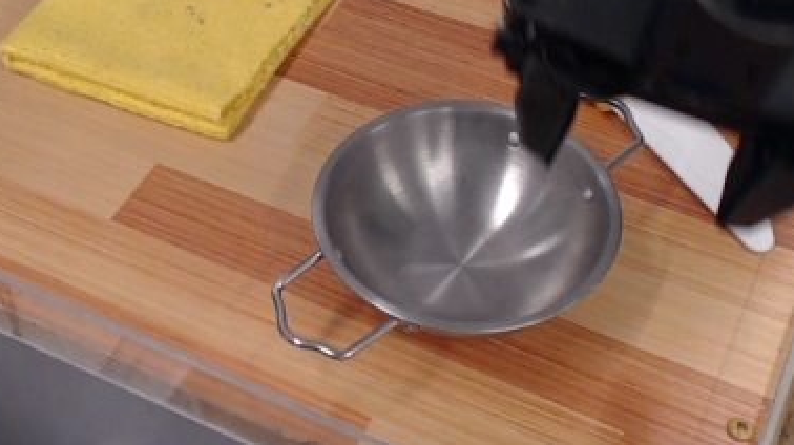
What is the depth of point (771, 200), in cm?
33.7
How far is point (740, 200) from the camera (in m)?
0.35
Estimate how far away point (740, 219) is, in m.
0.36
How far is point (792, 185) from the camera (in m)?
0.33
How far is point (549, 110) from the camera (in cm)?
33.9
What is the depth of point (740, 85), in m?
0.30
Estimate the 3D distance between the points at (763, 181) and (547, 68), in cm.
6.4
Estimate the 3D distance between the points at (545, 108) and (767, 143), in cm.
5.8
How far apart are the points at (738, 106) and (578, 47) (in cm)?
4.2
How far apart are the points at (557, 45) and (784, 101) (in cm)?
5.7
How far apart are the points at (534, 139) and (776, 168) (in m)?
0.07
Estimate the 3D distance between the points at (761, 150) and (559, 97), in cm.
6.1
